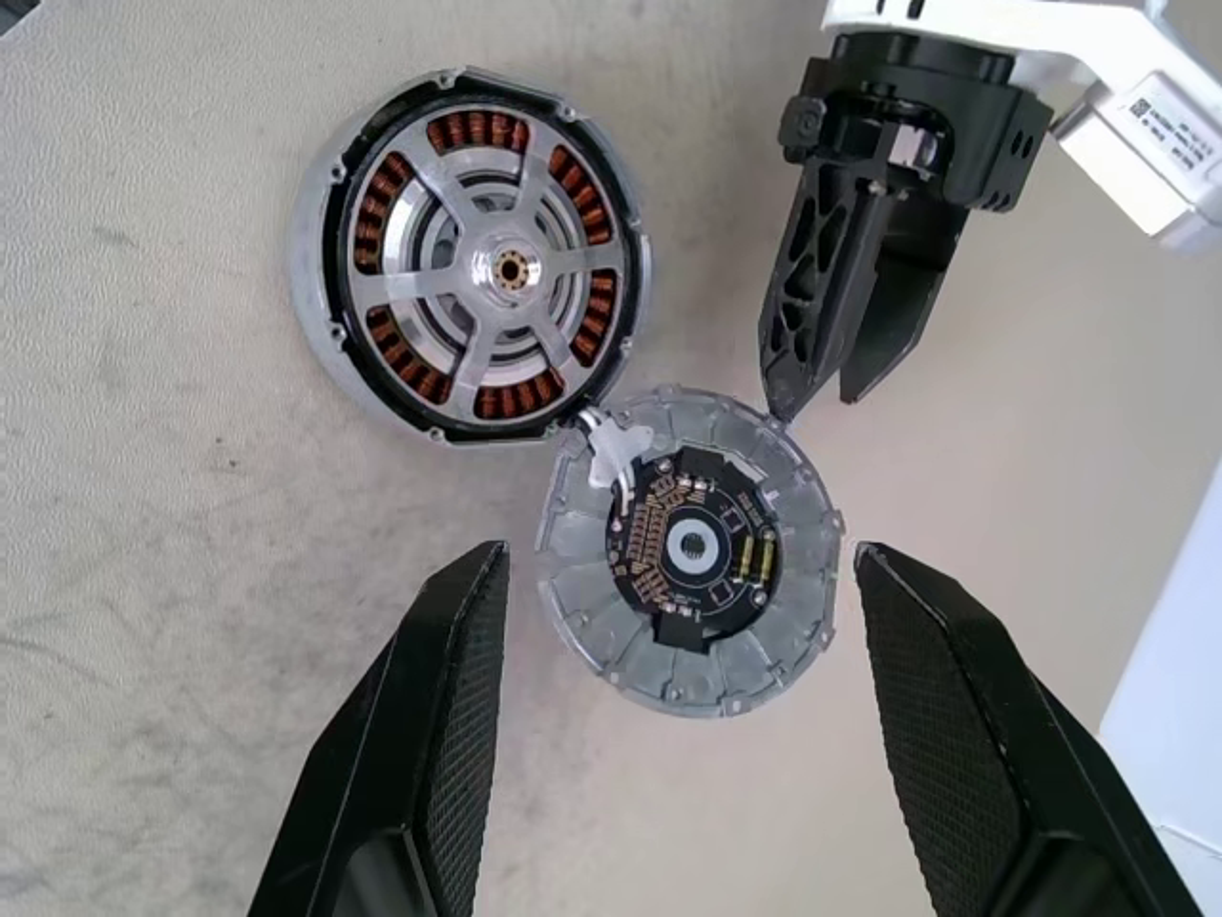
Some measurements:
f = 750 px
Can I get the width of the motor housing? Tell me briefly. Maybe 9.2 cm.
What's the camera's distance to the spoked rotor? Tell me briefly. The camera is 18.5 cm from the spoked rotor.
